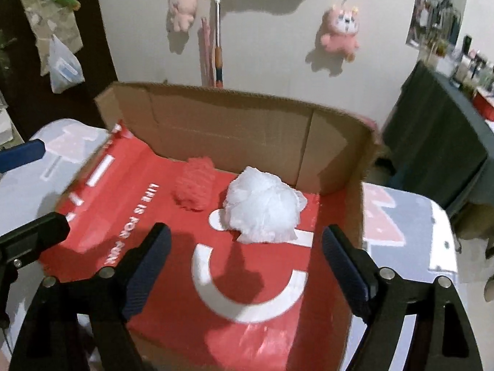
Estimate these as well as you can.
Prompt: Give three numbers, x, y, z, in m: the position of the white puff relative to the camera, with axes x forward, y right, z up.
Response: (0.232, 0.020, -0.045)

